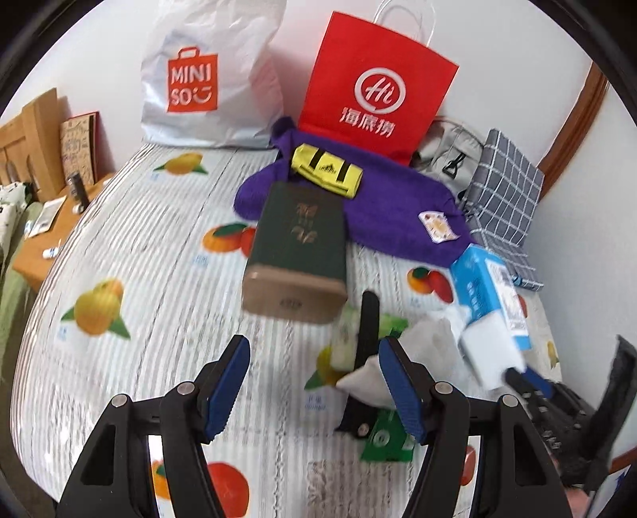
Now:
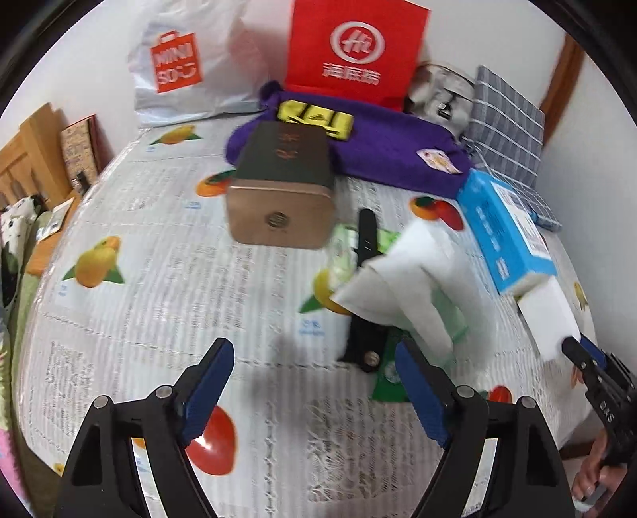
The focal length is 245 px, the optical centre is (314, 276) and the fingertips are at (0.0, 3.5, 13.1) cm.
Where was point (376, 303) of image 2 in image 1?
[372, 391]
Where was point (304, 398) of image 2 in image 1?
[306, 460]
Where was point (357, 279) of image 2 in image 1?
[361, 373]
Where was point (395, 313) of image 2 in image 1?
[388, 400]
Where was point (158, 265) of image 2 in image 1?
[165, 325]
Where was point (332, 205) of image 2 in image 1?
[345, 299]
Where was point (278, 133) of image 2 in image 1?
[293, 202]
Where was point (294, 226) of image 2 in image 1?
[305, 308]
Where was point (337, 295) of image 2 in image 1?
[341, 382]
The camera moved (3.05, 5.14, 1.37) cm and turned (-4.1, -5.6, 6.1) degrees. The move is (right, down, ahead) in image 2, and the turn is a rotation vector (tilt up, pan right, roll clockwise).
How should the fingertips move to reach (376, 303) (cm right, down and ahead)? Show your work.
Same point in image 1: (372, 391)
Lens distortion: too large to triangulate
Depth by eye ~ 15.2 cm
Right of the camera = (x - centre x) * depth / focal length = (376 - 314) * 15.2 / 245 = 3.8 cm
Down from the camera = (y - centre y) * depth / focal length = (303 - 276) * 15.2 / 245 = 1.7 cm
From the fingertips = (right, down, depth) - fingertips = (3.8, 1.7, 15.2) - (0.0, 3.5, 13.1) = (3.8, -1.8, 2.1) cm
Would the fingertips close on that exact spot? no
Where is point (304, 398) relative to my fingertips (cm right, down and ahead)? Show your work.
Same point in image 1: (306, 460)
Lens distortion: noticeable, but triangulation still works here
With the camera's turn undone = (306, 460) rotated by (4.1, 5.6, -6.1) degrees = (348, 433)
Shift in x = 348 - 304 = 44 px
Pixels from centre = 348 - 314 = 34 px
Depth = (focal length * move right - pixels from centre * move ahead) / shift = (245 * 3.05 - 34 * 1.37) / 44 = (747.25 - 46.58) / 44 = 700.67 / 44 = 15.9 cm
Right of the camera ~ -0.7 cm
Down from the camera ~ 8.6 cm
From the fingertips = (right, down, depth) - fingertips = (-0.7, 8.6, 15.9) - (0.0, 3.5, 13.1) = (-0.7, 5.1, 2.8) cm
Would the fingertips close on that exact spot? no
